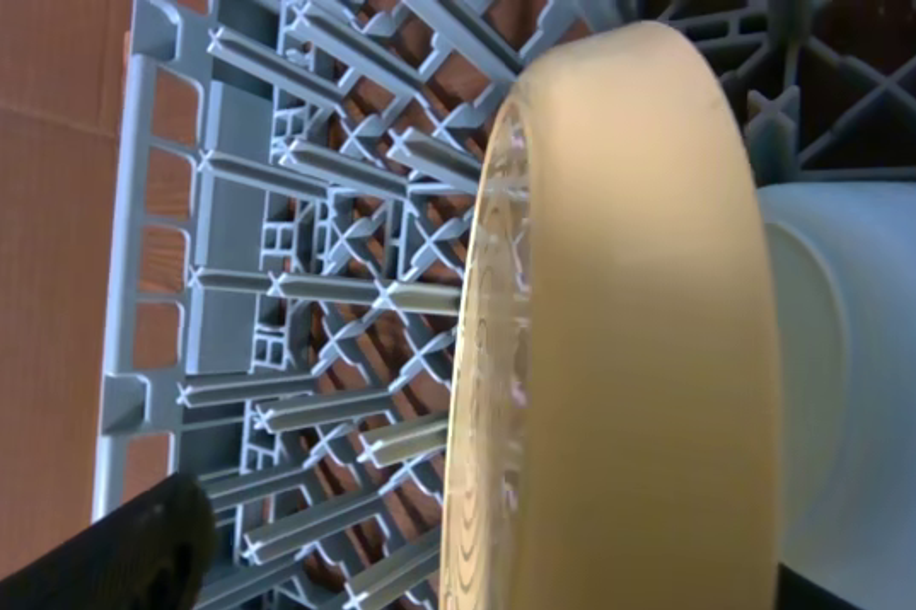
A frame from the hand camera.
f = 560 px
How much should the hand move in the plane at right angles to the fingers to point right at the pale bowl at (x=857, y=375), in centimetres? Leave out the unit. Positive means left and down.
[-7.7, -2.2]
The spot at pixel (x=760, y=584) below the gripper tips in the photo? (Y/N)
Y.
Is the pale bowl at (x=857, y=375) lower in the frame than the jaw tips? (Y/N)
N.
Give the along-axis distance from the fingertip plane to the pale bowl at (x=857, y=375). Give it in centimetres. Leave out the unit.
0.6
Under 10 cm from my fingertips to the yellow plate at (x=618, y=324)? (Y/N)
Y.
